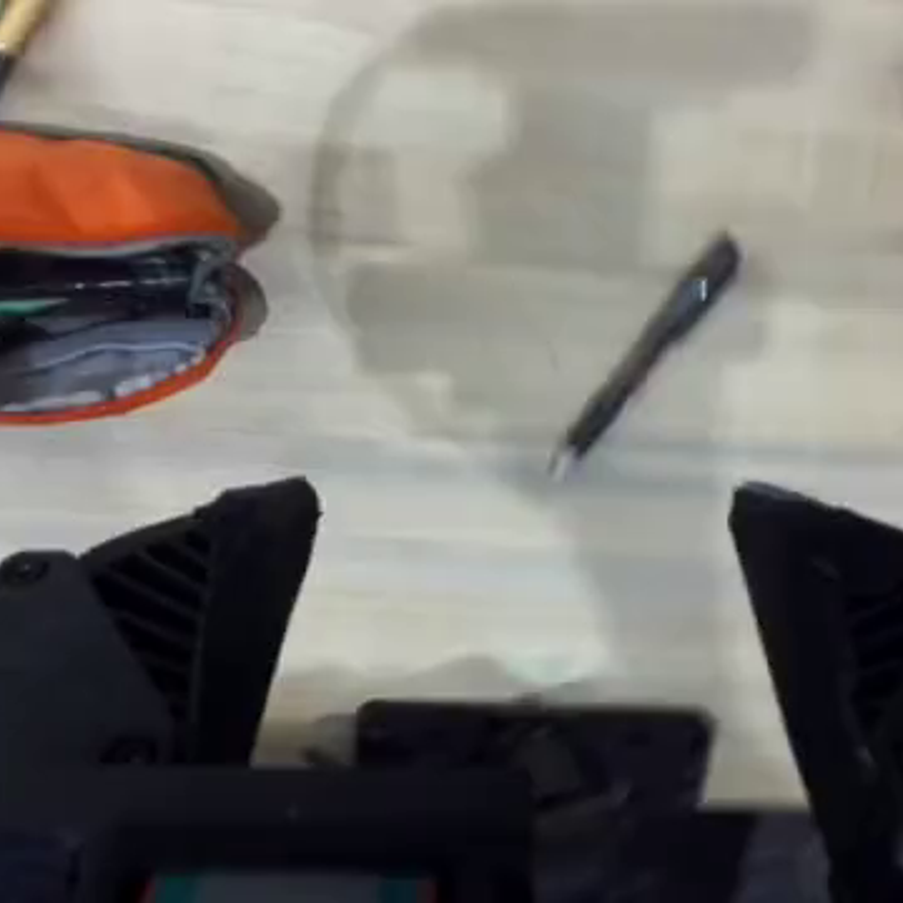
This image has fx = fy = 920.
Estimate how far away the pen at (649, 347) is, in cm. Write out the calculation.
Physical size ~ 13.9 cm
Edge pixels: (549, 466), (736, 246)
Size in the image = sqrt((736 - 549)**2 + (466 - 246)**2) = 289 px
Distance from the camera = focal length * physical size / size in the image = 920 * 13.9 / 289 = 44.2 cm
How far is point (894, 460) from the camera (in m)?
0.484
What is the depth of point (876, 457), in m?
0.483
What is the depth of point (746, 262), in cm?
43.8
